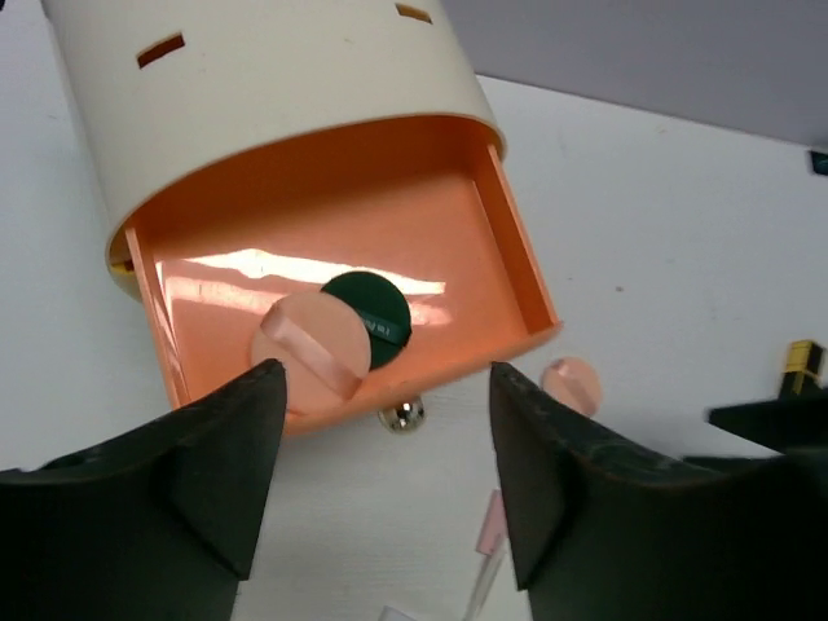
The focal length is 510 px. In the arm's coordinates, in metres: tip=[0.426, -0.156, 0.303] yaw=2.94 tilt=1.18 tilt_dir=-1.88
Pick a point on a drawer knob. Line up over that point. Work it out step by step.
Drawer knob: pixel (403, 415)
Where the gripper would land: (358, 392)
Gap right in the image ≈ 0.026 m
Gap up in the image ≈ -0.005 m
Image right, in the arm's axes = (cos(yaw), sin(yaw)) = (cos(2.94), sin(2.94)) = (-0.980, 0.200)
Image up, in the arm's axes = (-sin(yaw), cos(yaw)) = (-0.200, -0.980)
Move = gap right * image right + gap up * image up = 0.026 * (-0.980, 0.200) + (-0.005) * (-0.200, -0.980) = (-0.024, 0.010) m
Goal = tip + move = (0.426, -0.156) + (-0.024, 0.010) = (0.402, -0.146) m
Length of the move = sqrt((-0.024)^2 + 0.010^2) = 0.026 m
Already lined up (within 0.02 m)? 0.026 >= 0.02, so no
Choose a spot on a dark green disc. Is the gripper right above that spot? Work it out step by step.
Dark green disc: pixel (369, 317)
Where the gripper would land: (358, 392)
Gap right in the image ≈ 0.013 m
Gap up in the image ≈ 0.045 m
Image right, in the arm's axes = (cos(yaw), sin(yaw)) = (cos(2.94), sin(2.94)) = (-0.980, 0.200)
Image up, in the arm's axes = (-sin(yaw), cos(yaw)) = (-0.200, -0.980)
Move = gap right * image right + gap up * image up = 0.013 * (-0.980, 0.200) + 0.045 * (-0.200, -0.980) = (-0.022, -0.042) m
Goal = tip + move = (0.426, -0.156) + (-0.022, -0.042) = (0.404, -0.198) m
Length of the move = sqrt((-0.022)^2 + (-0.042)^2) = 0.047 m
Lined up (within 0.02 m)? 0.047 >= 0.02, so no
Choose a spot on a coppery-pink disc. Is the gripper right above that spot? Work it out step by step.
Coppery-pink disc: pixel (308, 356)
Where the gripper would land: (358, 392)
Gap right in the image ≈ -0.016 m
Gap up in the image ≈ 0.022 m
Image right, in the arm's axes = (cos(yaw), sin(yaw)) = (cos(2.94), sin(2.94)) = (-0.980, 0.200)
Image up, in the arm's axes = (-sin(yaw), cos(yaw)) = (-0.200, -0.980)
Move = gap right * image right + gap up * image up = -0.016 * (-0.980, 0.200) + 0.022 * (-0.200, -0.980) = (0.011, -0.025) m
Goal = tip + move = (0.426, -0.156) + (0.011, -0.025) = (0.437, -0.181) m
Length of the move = sqrt(0.011^2 + (-0.025)^2) = 0.027 m
Lined up (within 0.02 m)? 0.027 >= 0.02, so no
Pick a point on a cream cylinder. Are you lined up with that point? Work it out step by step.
Cream cylinder: pixel (259, 91)
Where the gripper would land: (358, 392)
Gap right in the image ≈ -0.046 m
Gap up in the image ≈ 0.114 m
Image right, in the arm's axes = (cos(yaw), sin(yaw)) = (cos(2.94), sin(2.94)) = (-0.980, 0.200)
Image up, in the arm's axes = (-sin(yaw), cos(yaw)) = (-0.200, -0.980)
Move = gap right * image right + gap up * image up = -0.046 * (-0.980, 0.200) + 0.114 * (-0.200, -0.980) = (0.022, -0.121) m
Goal = tip + move = (0.426, -0.156) + (0.022, -0.121) = (0.448, -0.277) m
Length of the move = sqrt(0.022^2 + (-0.121)^2) = 0.123 m
Lined up (within 0.02 m)? 0.123 >= 0.02, so no
